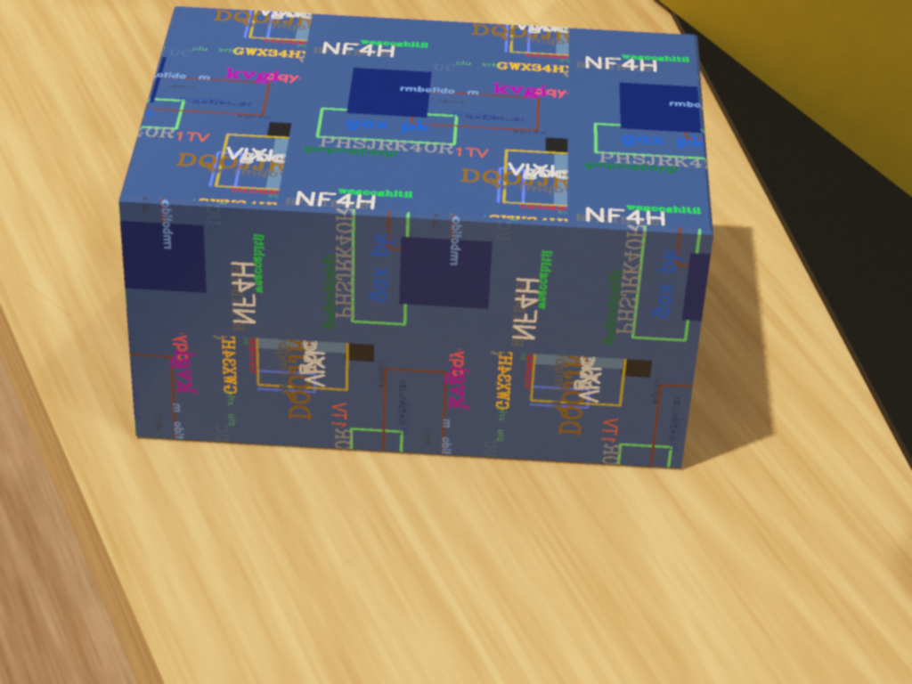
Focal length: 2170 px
1. Tell me: pixel (793, 47) or pixel (471, 520), which is nearer the camera?
Pixel (471, 520).
2. Length of the straight line joining pixel (471, 520) and the box near (418, 237)?
6.5 cm.
3. How far away does the box near (418, 237) sit from the point where this was shot?
44.5 cm.
4. Range to pixel (419, 313)?
45.7 cm.
5. Can you tell how far pixel (403, 298) is from the camera?
45.5 cm.
6. What's the camera depth reading for pixel (370, 37)?
49.5 cm.
7. what is distance of pixel (909, 28) to the camera
54.4 cm.
